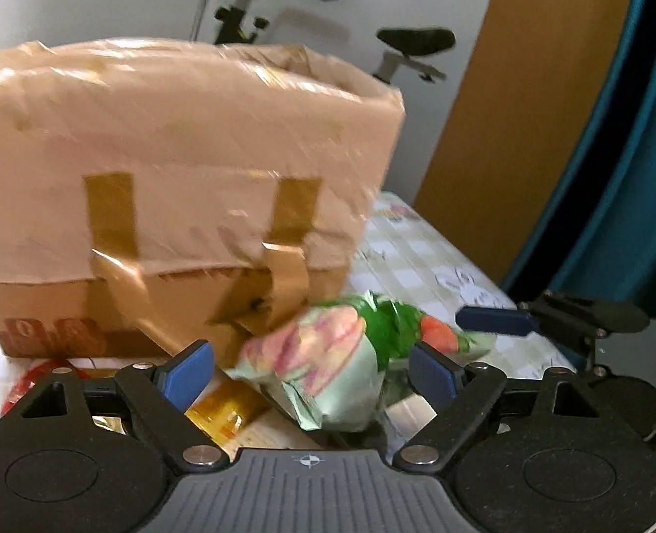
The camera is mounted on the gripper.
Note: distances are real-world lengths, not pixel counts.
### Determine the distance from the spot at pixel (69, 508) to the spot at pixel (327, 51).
147.9cm

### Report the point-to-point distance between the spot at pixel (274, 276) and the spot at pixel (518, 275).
72.0cm

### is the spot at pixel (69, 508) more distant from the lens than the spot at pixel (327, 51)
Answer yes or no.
no

